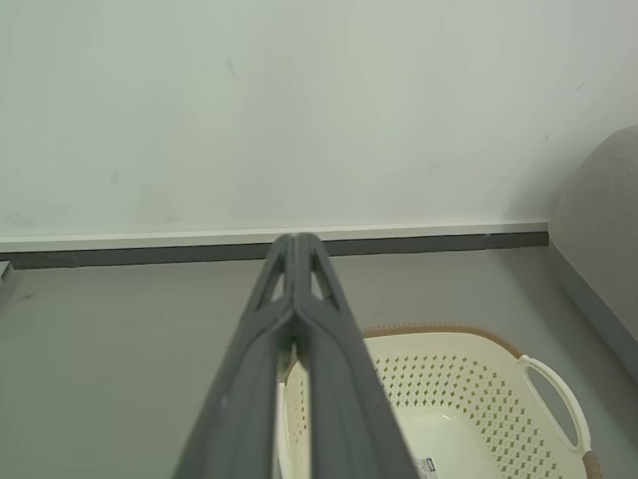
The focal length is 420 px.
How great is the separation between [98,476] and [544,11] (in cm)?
86.2

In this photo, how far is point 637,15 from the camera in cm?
65.1

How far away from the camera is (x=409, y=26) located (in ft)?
1.941

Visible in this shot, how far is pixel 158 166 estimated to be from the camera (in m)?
0.644

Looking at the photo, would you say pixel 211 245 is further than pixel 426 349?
Yes

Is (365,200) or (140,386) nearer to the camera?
(140,386)

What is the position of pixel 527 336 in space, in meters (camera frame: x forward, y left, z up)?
(0.715, -0.335, -0.156)

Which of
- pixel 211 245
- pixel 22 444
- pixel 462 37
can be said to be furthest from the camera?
pixel 211 245

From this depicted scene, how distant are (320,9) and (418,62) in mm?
171

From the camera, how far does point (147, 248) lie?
74.6 centimetres

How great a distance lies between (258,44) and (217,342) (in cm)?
44.5

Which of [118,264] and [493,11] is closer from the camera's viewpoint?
[493,11]

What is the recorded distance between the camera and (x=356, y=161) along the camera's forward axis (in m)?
0.719

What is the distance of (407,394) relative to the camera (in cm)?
57.2

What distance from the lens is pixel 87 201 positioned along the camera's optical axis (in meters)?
0.651

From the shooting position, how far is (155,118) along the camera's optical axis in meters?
0.594

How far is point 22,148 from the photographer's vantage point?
1.874ft

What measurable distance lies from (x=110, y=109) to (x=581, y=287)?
0.760 m

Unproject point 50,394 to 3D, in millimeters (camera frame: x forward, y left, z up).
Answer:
(550, 360, -209)

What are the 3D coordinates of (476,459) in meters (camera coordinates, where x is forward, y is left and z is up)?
(0.546, -0.191, -0.268)

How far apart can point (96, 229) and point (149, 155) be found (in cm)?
17.2

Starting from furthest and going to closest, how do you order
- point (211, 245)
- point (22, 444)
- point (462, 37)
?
1. point (211, 245)
2. point (462, 37)
3. point (22, 444)

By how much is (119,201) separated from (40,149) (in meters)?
0.138
